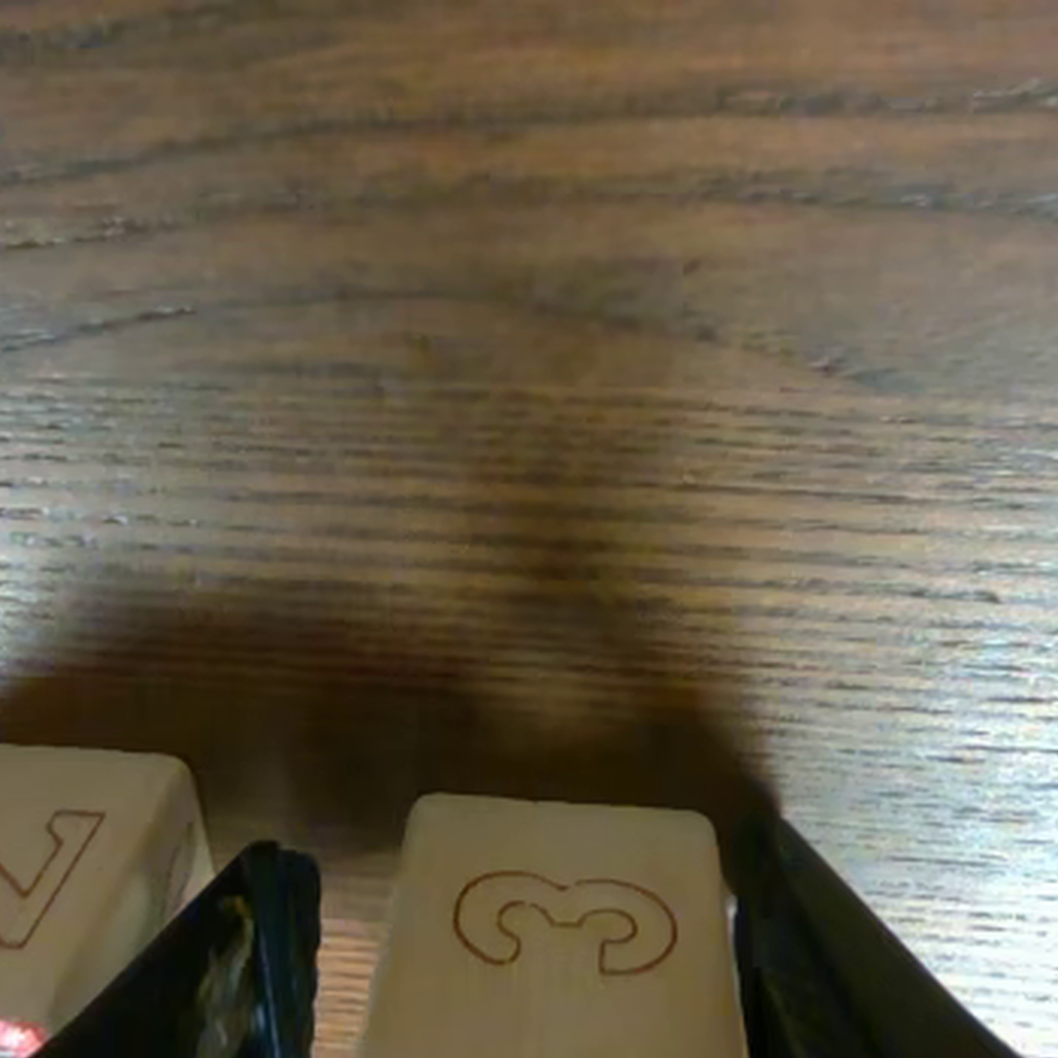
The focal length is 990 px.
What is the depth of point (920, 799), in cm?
9.3
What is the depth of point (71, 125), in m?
0.073
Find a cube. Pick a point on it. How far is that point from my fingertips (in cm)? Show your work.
Where the fingertips would meet: at (480, 893), depth ~ 9.5 cm
Cube: at (560, 968), depth ~ 7.8 cm
Forward = object depth - fingertip depth = 7.8 - 9.5 = -1.7 cm
Right of the fingertips ~ 0.7 cm
Down from the fingertips ~ 0.0 cm
Straight-line distance = sqrt(forward**2 + right**2 + down**2) = sqrt((-1.7)**2 + 0.7**2 + 0.0**2) = 1.8 cm
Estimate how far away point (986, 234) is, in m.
0.070
